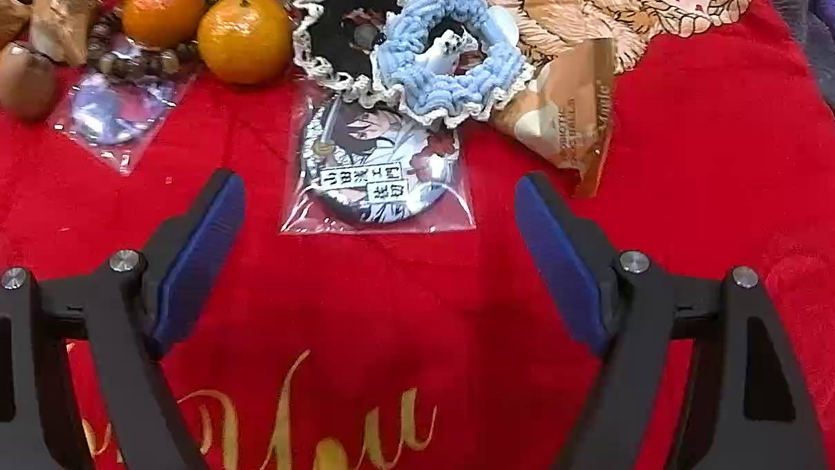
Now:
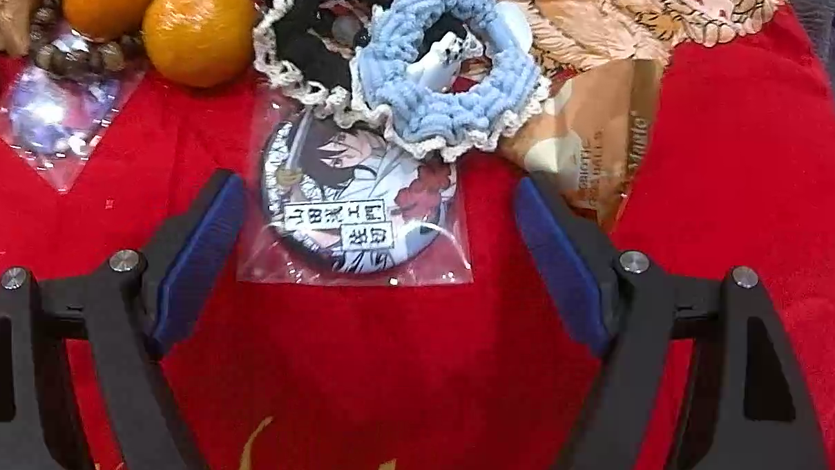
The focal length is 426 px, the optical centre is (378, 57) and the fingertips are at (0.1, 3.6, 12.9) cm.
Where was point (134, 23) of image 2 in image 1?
[188, 33]
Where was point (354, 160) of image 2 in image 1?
[376, 133]
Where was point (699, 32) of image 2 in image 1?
[674, 24]
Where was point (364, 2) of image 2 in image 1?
[379, 12]
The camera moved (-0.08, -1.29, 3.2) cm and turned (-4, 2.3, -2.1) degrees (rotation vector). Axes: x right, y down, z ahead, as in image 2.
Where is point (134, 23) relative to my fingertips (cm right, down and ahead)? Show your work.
In image 1: (188, 33)
Lens distortion: too large to triangulate
Depth by eye: about 13.9 cm
Right of the camera: about -9.0 cm
Down from the camera: about -1.3 cm
Offset = (right, down, depth) - fingertips = (-9.0, -1.3, 13.9) - (0.1, 3.6, 12.9) = (-9.1, -4.9, 1.0) cm
Between the fingers? no
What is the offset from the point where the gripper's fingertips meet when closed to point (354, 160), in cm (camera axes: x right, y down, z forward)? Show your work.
In image 1: (376, 133)
Lens distortion: small
With the camera's turn undone = (376, 133) rotated by (4, -2.3, 2.1) degrees = (357, 102)
Disparity in y = 102 - 160 = -58 px
Pixels from centre = 102 - 57 = 45 px
Depth = (focal length * move down - pixels from centre * move ahead) / disparity = (426 * (-1.29) - 45 * 3.2) / (-58) = (-549.54 - 144) / (-58) = -693.54 / (-58) = 12.0 cm
Right of the camera = (x - centre x) * depth / focal length = (354 - 378) * 12.0 / 426 = -0.7 cm
Down from the camera = (y - centre y) * depth / focal length = (160 - 57) * 12.0 / 426 = 2.9 cm
Offset = (right, down, depth) - fingertips = (-0.7, 2.9, 12.0) - (0.1, 3.6, 12.9) = (-0.8, -0.7, -0.9) cm
Between the fingers? yes
